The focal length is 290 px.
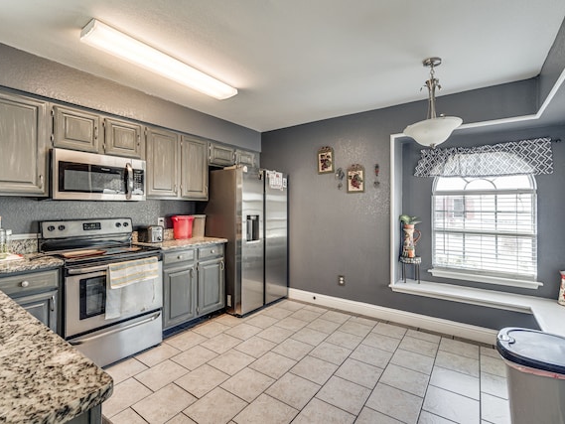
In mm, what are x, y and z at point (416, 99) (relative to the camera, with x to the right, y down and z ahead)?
(1499, -1255, 3316)

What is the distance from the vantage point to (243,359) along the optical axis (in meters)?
2.60

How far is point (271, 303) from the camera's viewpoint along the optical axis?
4.11 metres

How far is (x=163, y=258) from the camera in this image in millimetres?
2946

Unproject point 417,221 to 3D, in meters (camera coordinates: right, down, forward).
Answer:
(1.58, 0.12, 3.46)

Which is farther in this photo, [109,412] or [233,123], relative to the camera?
[233,123]

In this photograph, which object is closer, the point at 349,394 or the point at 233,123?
the point at 349,394

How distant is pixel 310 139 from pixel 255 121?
2.64 feet

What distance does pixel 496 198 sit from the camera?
10.6 ft

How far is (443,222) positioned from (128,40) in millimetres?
3609

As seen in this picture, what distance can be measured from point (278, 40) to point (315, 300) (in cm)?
320

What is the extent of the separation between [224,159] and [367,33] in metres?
2.45

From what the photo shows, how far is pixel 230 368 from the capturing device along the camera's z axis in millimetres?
2455

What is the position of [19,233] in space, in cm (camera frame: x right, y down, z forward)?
(-226, 19, 250)

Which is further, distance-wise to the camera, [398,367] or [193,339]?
[193,339]

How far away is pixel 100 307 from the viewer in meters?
2.44

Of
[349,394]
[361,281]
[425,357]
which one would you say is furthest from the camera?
[361,281]

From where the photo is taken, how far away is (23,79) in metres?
2.27

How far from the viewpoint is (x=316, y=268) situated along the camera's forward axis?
413 cm

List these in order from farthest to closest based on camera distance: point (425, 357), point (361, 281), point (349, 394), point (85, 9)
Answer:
1. point (361, 281)
2. point (425, 357)
3. point (349, 394)
4. point (85, 9)

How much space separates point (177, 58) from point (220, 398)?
2.64 m

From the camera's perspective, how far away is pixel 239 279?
3599 mm

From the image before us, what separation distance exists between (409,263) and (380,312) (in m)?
0.68
